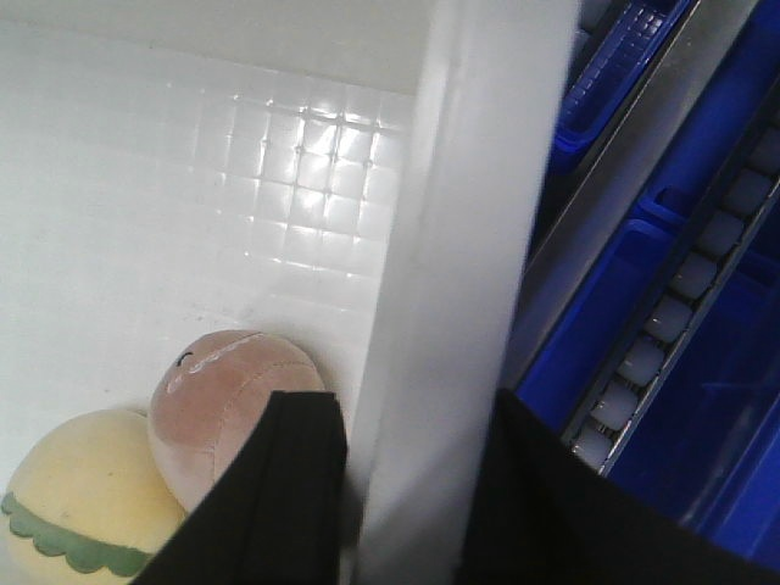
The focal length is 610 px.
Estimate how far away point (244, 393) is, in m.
0.23
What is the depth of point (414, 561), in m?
0.08
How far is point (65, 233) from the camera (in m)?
0.31
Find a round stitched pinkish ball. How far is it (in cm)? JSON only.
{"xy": [212, 395], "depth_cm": 23.7}
